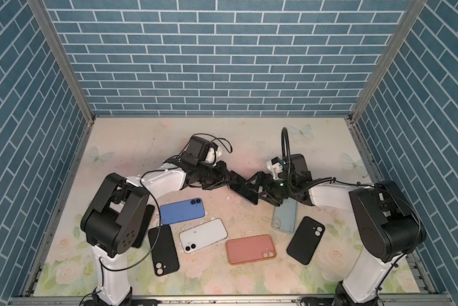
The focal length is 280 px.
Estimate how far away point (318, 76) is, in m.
1.115
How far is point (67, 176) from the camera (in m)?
1.096
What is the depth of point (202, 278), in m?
0.813
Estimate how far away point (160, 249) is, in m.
0.860
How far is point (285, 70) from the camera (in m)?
1.092
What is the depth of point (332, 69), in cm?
109.0
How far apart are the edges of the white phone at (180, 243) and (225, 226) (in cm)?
15.3
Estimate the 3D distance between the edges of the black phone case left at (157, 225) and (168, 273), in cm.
15.0
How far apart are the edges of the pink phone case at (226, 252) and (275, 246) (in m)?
0.155
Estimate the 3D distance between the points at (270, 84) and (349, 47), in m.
0.311
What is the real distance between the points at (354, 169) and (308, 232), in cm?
34.5
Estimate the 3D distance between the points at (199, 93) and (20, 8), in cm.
65.2
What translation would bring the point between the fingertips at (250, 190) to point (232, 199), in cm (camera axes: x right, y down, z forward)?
-6.0, 3.5, 2.0
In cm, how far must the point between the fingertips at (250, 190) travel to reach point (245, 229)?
13.3
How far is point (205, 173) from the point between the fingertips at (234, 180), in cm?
14.5
